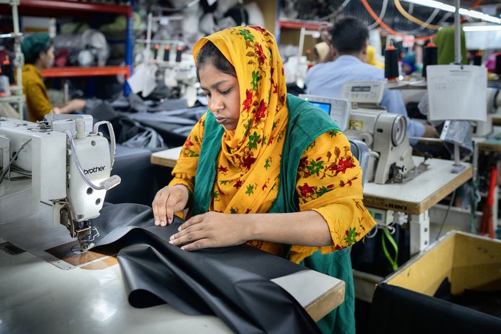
the background sewing machine at [373, 131] width: 0.18 metres
the seated worker at [356, 71] width: 0.40 metres
closer to viewer the background sewing machine at [373, 131] vs the seated worker at [356, 71]: The background sewing machine
estimated 3D distance, the background sewing machine at [373, 131] to the spool of thread at [429, 56]: 0.56 metres
true length of the spool of thread at [429, 56]: 0.16 metres
